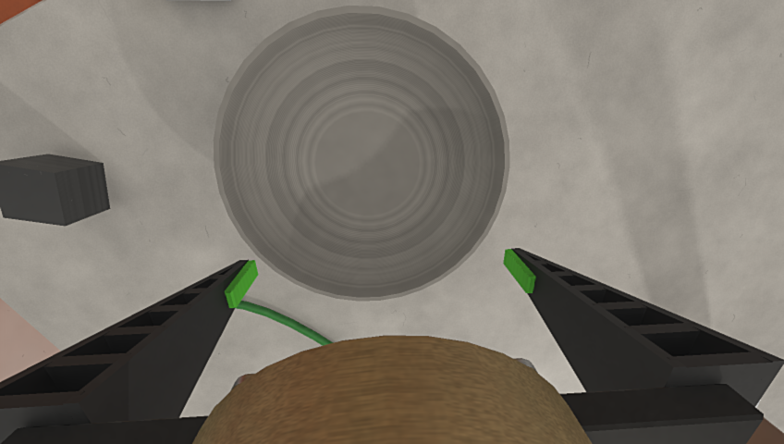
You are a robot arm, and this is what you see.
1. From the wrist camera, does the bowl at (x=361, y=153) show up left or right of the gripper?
I'm going with left.
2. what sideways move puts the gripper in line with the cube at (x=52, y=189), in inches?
Just about 7.5 inches to the left.
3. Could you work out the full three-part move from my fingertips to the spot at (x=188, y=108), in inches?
Looks like 4.8 inches to the left, 1.8 inches up and 4.8 inches forward.
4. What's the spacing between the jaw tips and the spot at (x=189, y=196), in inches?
Distance is 7.1 inches.
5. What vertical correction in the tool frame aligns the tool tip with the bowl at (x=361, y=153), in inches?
Looks like 0.7 inches up.
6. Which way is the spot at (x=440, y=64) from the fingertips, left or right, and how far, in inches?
Something like 1.4 inches to the right.
